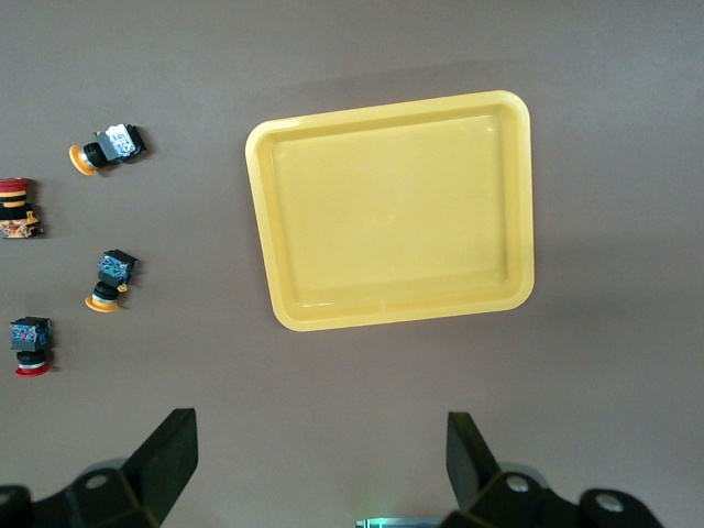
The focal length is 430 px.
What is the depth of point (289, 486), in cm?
64.7
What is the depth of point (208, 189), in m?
0.545
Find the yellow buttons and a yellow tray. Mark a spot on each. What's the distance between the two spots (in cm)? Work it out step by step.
Yellow buttons: at (107, 147), depth ≈ 50.8 cm
Yellow tray: at (397, 209), depth ≈ 54.0 cm
Difference in the image plane ≈ 35.9 cm
Depth difference = 54.0 − 50.8 = 3.2 cm
Total distance = √(difference in the image plane² + depth difference²) = √(35.9² + 3.2²) = 36.0 cm
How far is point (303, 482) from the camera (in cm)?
64.4
